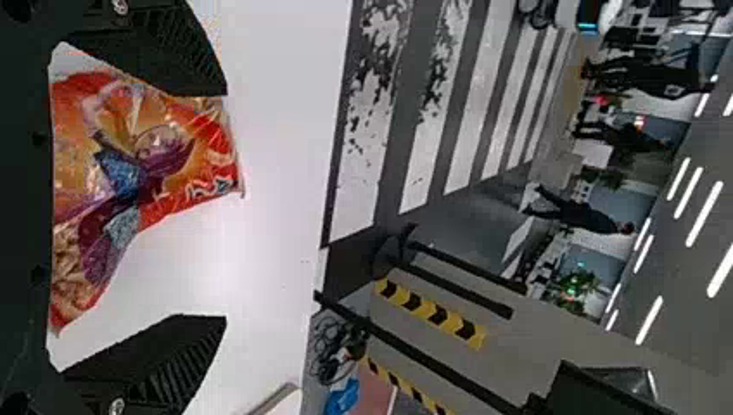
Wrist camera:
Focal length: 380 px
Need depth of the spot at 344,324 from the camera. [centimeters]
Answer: Roughly 241 cm from the viewpoint.
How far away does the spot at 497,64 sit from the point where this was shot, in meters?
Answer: Roughly 3.16 m.
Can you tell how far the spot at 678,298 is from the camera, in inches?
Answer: I'd estimate 233 in.
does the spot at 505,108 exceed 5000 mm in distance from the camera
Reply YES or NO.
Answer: NO.
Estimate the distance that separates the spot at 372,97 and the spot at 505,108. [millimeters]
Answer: ~2359 mm
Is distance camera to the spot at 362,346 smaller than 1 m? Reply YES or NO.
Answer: NO.
